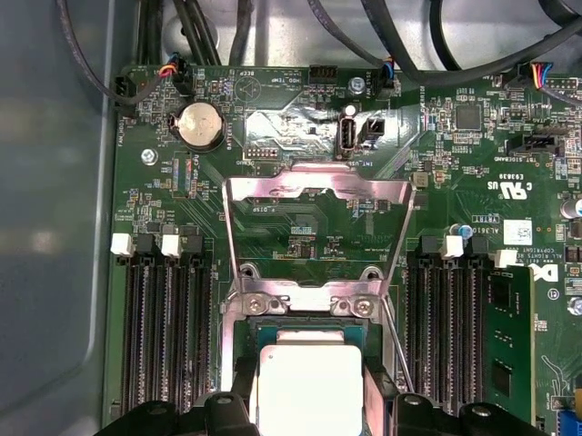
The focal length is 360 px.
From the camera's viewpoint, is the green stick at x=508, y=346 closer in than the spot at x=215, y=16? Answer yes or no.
Yes.
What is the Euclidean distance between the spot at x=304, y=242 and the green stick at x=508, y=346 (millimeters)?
Roughly 91 millimeters.
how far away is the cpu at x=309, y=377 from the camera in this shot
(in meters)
Roughly 0.147 meters.
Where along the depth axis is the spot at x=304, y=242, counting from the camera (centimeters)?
Roughly 16.2 centimeters.
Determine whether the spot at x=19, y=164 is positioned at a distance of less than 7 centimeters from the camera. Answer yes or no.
No.
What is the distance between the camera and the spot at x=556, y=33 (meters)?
Roughly 0.153 meters.
